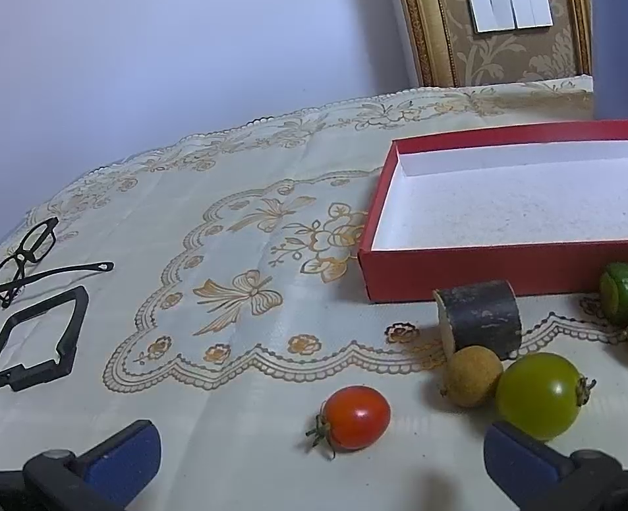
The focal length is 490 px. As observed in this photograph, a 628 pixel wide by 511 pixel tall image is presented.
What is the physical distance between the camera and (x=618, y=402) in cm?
17.1

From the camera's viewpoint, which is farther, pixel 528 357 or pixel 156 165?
pixel 156 165

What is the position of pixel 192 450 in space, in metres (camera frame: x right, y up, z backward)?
(-0.057, -0.090, -0.211)

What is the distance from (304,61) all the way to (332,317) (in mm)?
826

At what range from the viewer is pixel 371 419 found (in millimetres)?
187

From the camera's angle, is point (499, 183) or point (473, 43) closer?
point (499, 183)

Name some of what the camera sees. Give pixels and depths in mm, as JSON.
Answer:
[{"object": "shallow red tray", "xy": [593, 277], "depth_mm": 227}, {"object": "red cherry tomato", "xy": [356, 417], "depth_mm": 187}, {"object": "longan", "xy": [472, 376], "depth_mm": 185}, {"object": "green tomato", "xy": [538, 395], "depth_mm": 161}]

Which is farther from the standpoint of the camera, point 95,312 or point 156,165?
point 156,165

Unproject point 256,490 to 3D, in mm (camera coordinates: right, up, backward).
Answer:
(-24, -95, -184)

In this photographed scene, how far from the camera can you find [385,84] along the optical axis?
1.000 meters

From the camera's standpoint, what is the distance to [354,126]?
0.582 metres

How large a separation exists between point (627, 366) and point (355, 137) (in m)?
0.420

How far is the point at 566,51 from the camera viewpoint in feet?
2.859

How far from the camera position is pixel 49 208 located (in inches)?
27.72

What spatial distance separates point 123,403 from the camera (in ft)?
0.832

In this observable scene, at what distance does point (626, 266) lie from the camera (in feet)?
0.669

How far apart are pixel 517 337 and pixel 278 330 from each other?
0.133 meters

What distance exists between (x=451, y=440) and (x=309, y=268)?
169mm
